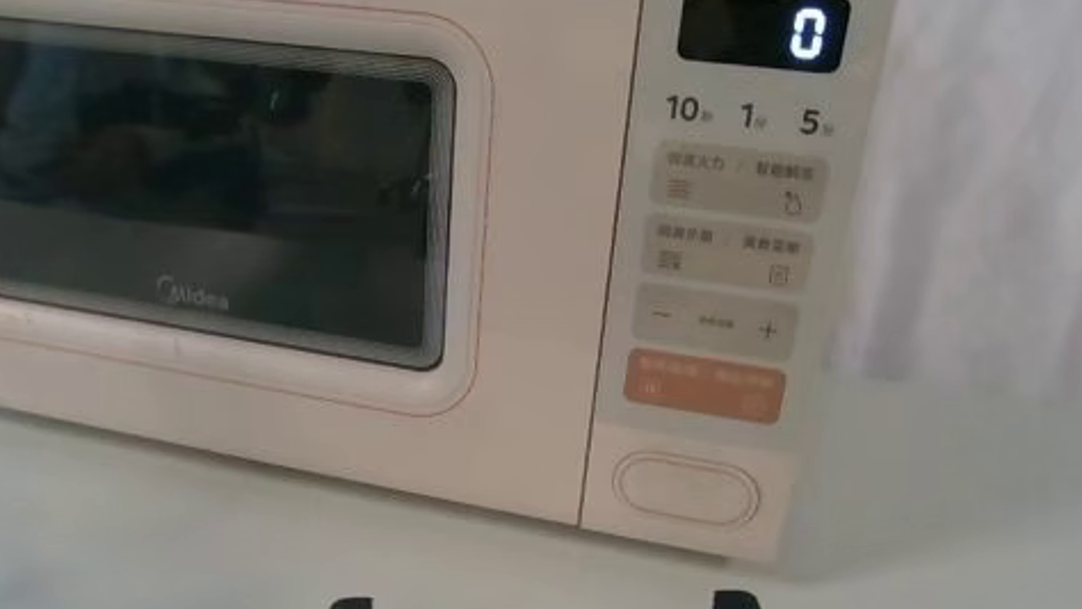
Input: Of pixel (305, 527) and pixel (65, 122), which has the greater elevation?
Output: Pixel (65, 122) is higher.
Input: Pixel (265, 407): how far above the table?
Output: It's 42 millimetres up.
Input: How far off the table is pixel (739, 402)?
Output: Its height is 85 millimetres.
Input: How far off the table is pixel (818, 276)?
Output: It's 138 millimetres up.
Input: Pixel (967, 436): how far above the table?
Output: Its height is 0 millimetres.
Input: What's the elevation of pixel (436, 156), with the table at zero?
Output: It's 161 millimetres up.
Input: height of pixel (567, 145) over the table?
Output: Its height is 172 millimetres.
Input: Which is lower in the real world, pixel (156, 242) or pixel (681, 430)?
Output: Pixel (681, 430) is lower.
